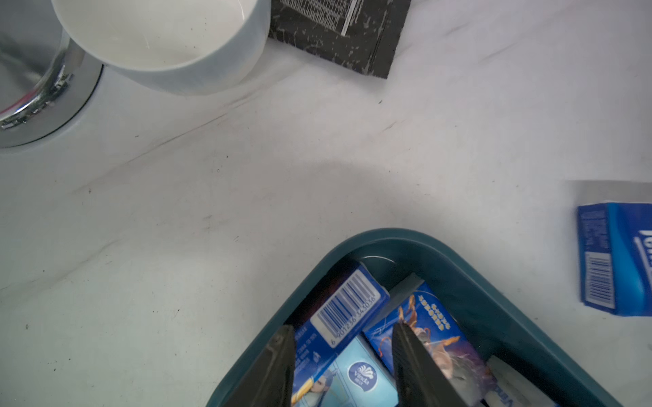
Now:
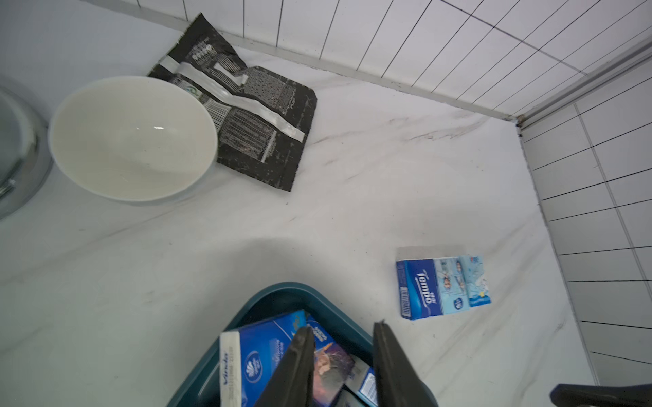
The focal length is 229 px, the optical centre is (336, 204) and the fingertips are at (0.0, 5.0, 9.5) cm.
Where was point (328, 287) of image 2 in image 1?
[447, 238]
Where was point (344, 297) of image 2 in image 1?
[472, 256]
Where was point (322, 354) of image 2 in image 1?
[441, 351]
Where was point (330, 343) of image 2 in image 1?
[456, 336]
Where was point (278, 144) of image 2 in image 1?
[368, 1]
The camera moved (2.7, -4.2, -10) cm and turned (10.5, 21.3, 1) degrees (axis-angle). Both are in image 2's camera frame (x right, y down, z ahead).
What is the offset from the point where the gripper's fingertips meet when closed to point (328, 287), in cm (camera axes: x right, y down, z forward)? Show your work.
In image 1: (447, 238)
Lens distortion: small
With the camera's turn undone = (447, 238) rotated by (-10.5, -21.3, -1) degrees = (357, 276)
Shift in x = 357 − 328 = 29 px
Pixels from centre = 357 − 336 = 21 px
Depth = (focal length × move right − pixels from centre × move ahead) ÷ shift = (229 × 2.7 − 21 × (-10)) ÷ 29 = (618.3 − (-210)) ÷ 29 = 828.3 ÷ 29 = 28.6 cm
Right of the camera ≈ -1.0 cm
Down from the camera ≈ 9.8 cm
From the fingertips = (right, down, depth) − fingertips = (-1.0, 9.8, 28.6) − (0.0, 5.0, 9.5) = (-1.0, 4.8, 19.1) cm
Is that point where the fingertips would close? no
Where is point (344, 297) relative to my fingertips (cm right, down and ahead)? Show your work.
In image 1: (472, 256)
Lens distortion: small
With the camera's turn undone = (472, 256) rotated by (-10.5, -21.3, -1) degrees = (379, 291)
Shift in x = 379 − 344 = 35 px
Pixels from centre = 379 − 336 = 43 px
Depth = (focal length × move right − pixels from centre × move ahead) ÷ shift = (229 × 2.7 − 43 × (-10)) ÷ 35 = (618.3 − (-430)) ÷ 35 = 1048.3 ÷ 35 = 30.0 cm
Right of the camera ≈ 0.9 cm
Down from the camera ≈ 11.5 cm
From the fingertips = (right, down, depth) − fingertips = (0.9, 11.5, 30.0) − (0.0, 5.0, 9.5) = (0.9, 6.5, 20.5) cm
Is that point where the fingertips would close? no
